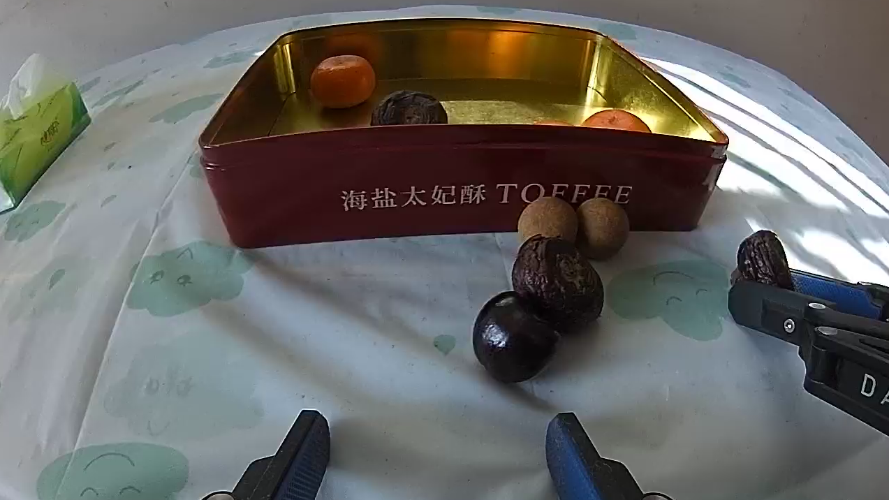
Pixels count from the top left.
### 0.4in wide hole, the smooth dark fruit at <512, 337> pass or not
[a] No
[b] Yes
a

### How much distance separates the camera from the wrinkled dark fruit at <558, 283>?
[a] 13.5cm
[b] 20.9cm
a

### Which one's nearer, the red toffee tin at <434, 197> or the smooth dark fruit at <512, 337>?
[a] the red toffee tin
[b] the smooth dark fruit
b

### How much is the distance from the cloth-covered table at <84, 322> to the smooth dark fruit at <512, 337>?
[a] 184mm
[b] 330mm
a

